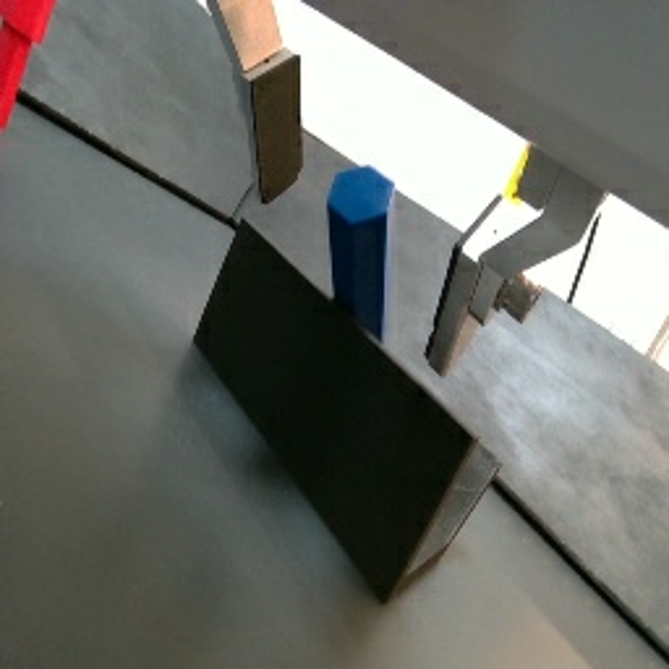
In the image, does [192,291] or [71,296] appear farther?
[192,291]

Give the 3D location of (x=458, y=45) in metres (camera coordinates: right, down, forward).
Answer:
(0.022, -0.037, 0.068)

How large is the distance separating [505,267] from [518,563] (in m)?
0.187

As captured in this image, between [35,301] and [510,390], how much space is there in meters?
0.356

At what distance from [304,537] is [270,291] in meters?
0.074

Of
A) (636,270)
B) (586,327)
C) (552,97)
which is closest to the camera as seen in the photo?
(552,97)

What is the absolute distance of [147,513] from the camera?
0.096 m

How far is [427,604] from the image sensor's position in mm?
140

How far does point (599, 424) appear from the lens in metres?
0.348

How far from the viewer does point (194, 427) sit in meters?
0.136

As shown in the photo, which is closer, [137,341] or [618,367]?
[137,341]

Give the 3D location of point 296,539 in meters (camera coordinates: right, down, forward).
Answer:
(-0.009, 0.046, 0.124)

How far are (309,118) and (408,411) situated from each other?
3.263ft

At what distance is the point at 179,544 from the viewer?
9.5 centimetres

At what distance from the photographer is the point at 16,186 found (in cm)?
19.6

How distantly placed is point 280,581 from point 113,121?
1.306ft

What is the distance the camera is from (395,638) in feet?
0.383

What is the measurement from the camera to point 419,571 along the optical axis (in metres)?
0.154

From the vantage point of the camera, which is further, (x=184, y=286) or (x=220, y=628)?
(x=184, y=286)

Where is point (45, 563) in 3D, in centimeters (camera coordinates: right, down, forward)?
(-5.1, 3.1, 7.3)

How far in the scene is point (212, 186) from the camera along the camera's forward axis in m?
0.495

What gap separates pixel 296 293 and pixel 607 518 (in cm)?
29.0

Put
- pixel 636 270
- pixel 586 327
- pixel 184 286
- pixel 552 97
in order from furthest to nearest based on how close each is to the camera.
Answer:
pixel 636 270, pixel 586 327, pixel 184 286, pixel 552 97
